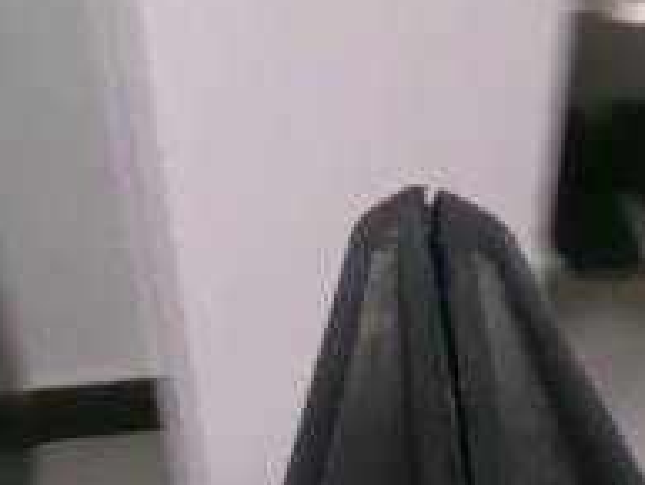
how far point 175,128 from point 118,239
In centimetres, please. A rough figure will do. -> About 38 centimeters.
Distance of point 172,28 from the lens? In centimetres, please. A rough figure will do. -> Depth: 57 centimeters.
what is distance of point 118,239 to the camera
In centimetres, please. A rough figure will do. -> The camera is 96 centimeters from point 118,239.
Roughly how far is point 479,138 from point 228,142 in the actual scene? In centimetres, please. A rough figure will do. -> Approximately 15 centimeters.
What's the range from the camera to point 128,115? In centimetres, please. A rough figure will do. -> Approximately 59 centimeters.
Along the viewing direction, how far away is point 479,138? In centimetres, please. A rough figure will do. -> It's about 63 centimeters away.
does point 325,128 sit further than 50 centimeters away from the lens -> yes
depth of point 175,128
In centimetres, please. A rough figure will do. -> Roughly 61 centimeters.
